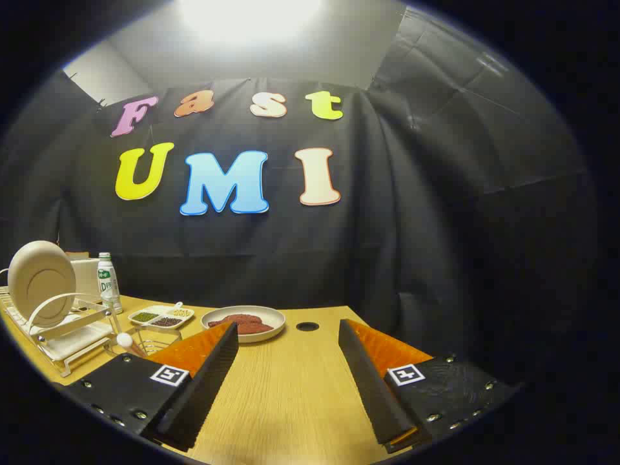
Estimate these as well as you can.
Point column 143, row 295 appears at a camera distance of 23.8in.
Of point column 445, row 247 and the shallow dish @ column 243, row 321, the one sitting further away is point column 445, row 247.
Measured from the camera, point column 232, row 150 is 32.2in away.
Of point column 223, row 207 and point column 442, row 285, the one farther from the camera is point column 223, row 207.
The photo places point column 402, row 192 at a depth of 31.5in.
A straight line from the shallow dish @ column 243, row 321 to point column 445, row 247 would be 24.5in long.
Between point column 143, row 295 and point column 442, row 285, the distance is 42.5in.
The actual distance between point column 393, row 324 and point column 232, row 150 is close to 42.2in.
